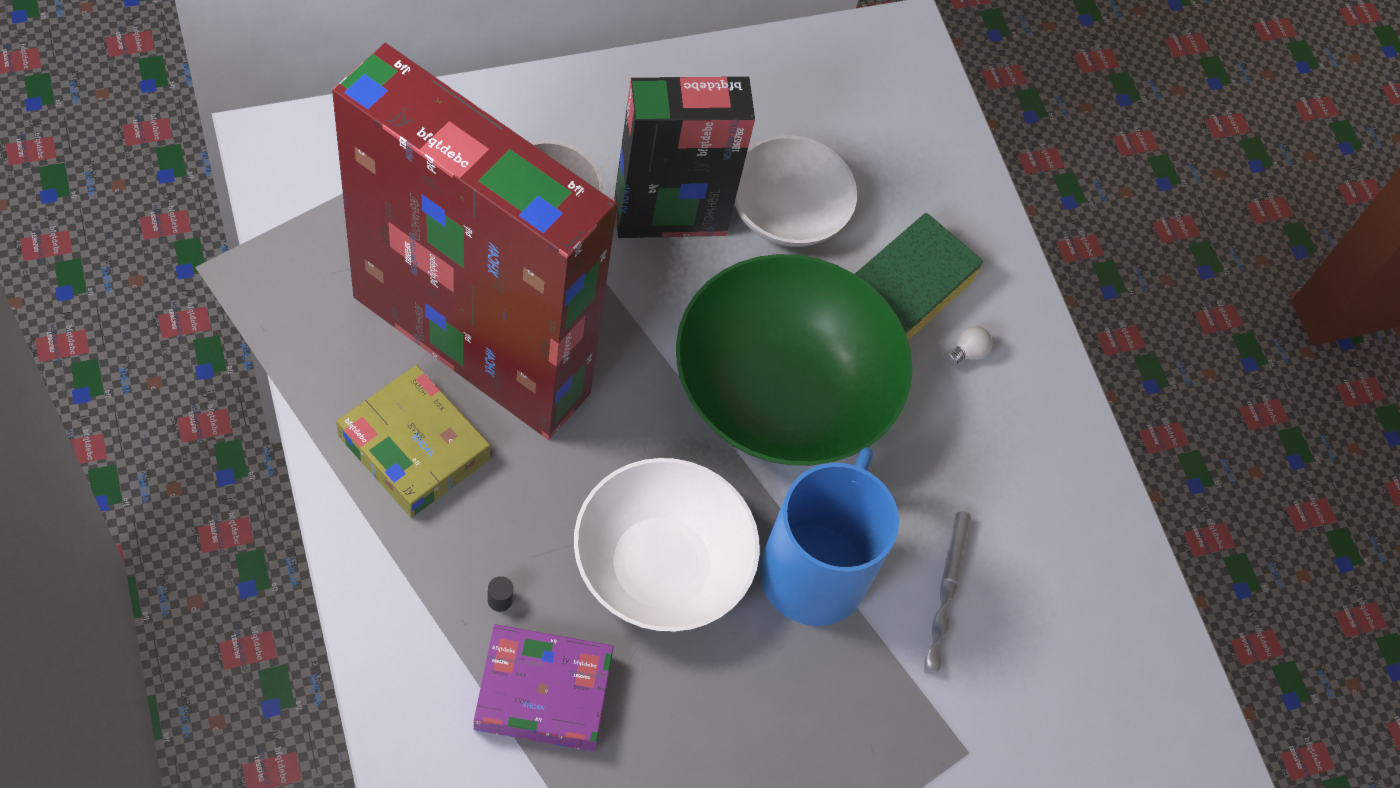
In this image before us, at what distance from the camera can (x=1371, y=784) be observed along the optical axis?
88.31 inches

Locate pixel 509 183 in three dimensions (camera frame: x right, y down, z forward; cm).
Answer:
(-12.0, -13.2, 113.1)

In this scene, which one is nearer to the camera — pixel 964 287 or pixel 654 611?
pixel 654 611

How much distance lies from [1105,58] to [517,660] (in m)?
1.80

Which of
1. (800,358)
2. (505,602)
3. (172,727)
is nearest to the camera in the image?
(505,602)

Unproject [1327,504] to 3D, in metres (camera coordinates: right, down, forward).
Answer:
(0.844, 0.149, 2.419)

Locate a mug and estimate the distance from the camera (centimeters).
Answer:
(832,533), 133.4 centimeters

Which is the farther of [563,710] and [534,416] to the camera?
[534,416]

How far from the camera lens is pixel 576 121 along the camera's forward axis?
1.48m

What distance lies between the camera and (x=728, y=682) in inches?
50.23

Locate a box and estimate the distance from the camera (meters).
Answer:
(682, 155), 1.339 meters

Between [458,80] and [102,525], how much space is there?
816 mm

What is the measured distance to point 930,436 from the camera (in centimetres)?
138.7

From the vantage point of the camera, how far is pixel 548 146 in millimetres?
1345

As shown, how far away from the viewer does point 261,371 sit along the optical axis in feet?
6.92

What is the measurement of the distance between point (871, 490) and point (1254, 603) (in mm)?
1256

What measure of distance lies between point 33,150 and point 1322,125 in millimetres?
1866

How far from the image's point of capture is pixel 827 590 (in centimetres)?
124.1

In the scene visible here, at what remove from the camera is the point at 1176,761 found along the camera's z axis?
1.29 m
